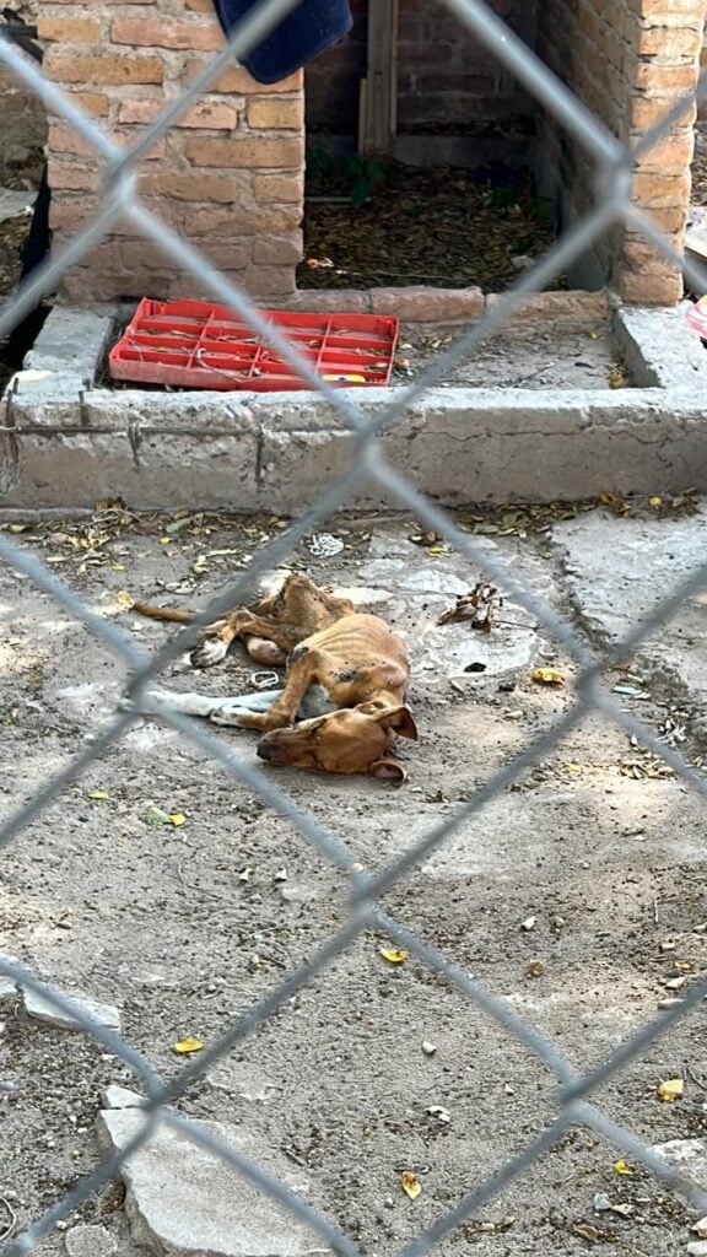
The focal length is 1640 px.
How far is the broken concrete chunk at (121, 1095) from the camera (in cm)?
279.5
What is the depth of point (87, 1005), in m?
2.986
